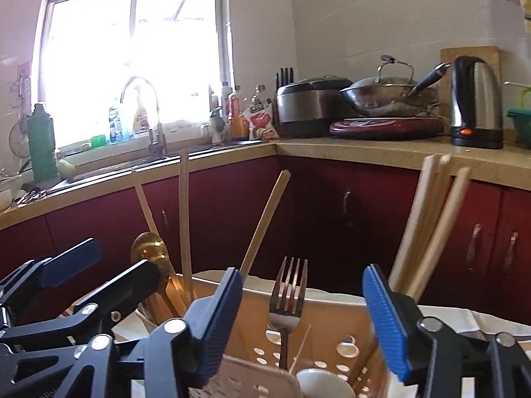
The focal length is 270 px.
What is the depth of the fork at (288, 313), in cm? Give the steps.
True size ≈ 2.3 cm
Opposite edges: (268, 309), (301, 316)
Apparent size = √((301 − 268)² + (316 − 309)²) = 34 px
Depth = focal length × true size / apparent size = 270 × 2.3 / 34 = 18.3 cm
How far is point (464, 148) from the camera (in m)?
0.527
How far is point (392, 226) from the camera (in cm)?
59.7
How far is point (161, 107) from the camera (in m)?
1.194
